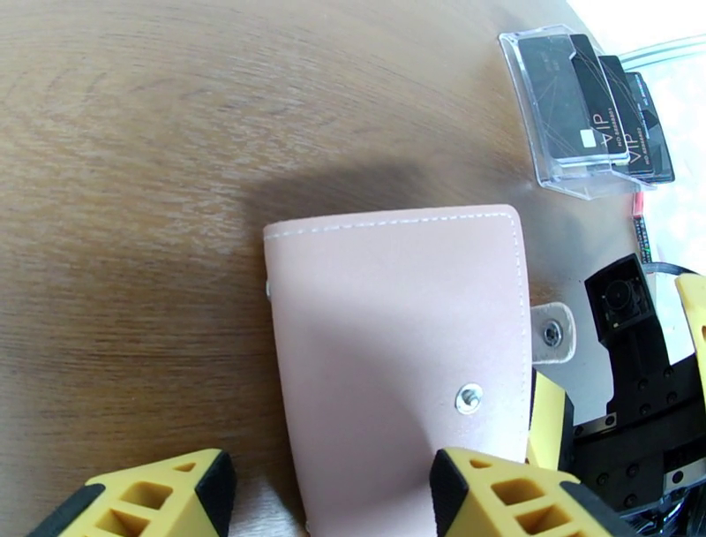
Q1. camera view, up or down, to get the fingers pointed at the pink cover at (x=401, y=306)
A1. Up

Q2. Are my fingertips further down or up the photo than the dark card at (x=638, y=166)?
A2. Down

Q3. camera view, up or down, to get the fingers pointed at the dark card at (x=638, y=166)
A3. Up

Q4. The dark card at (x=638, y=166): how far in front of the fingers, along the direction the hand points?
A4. 11.7 centimetres

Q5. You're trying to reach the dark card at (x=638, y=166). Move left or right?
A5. Right

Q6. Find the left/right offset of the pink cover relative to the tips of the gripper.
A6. 1.3 centimetres to the right

